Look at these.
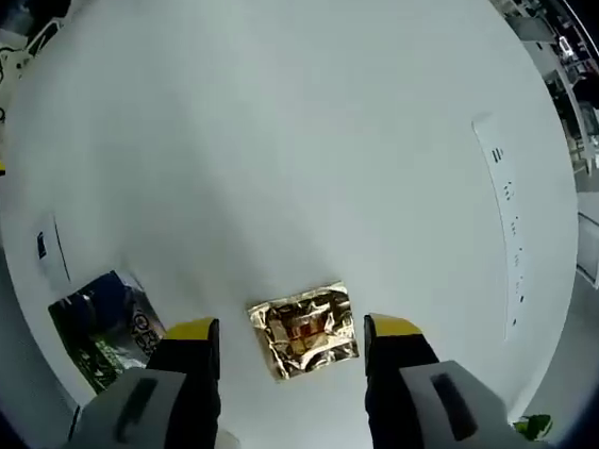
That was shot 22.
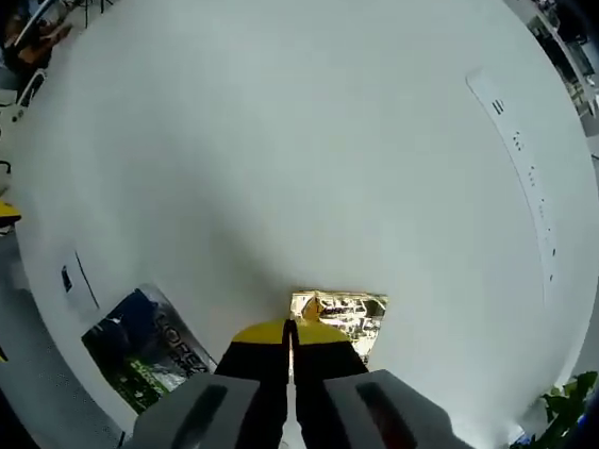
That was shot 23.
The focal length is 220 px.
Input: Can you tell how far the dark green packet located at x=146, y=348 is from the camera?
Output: Looks like 0.128 meters.
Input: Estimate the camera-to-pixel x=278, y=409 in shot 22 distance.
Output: About 0.141 meters.
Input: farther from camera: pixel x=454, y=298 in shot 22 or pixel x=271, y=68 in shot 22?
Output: Pixel x=454, y=298 in shot 22 is further away.
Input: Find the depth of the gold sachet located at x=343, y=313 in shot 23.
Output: About 0.134 meters.
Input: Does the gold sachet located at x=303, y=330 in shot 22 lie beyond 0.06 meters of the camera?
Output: Yes.
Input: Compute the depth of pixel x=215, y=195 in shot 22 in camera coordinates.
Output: Maybe 0.131 meters.
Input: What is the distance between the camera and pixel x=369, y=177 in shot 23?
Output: Maybe 0.137 meters.
